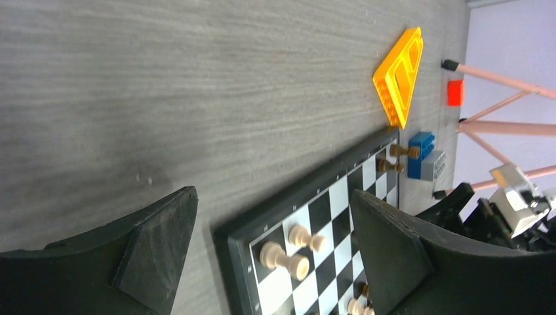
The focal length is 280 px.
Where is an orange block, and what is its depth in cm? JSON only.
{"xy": [454, 84], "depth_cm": 59.2}
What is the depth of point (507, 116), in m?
0.69
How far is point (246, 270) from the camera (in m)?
0.18
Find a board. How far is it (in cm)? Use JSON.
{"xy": [309, 205], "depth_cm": 22.8}
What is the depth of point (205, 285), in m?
0.18
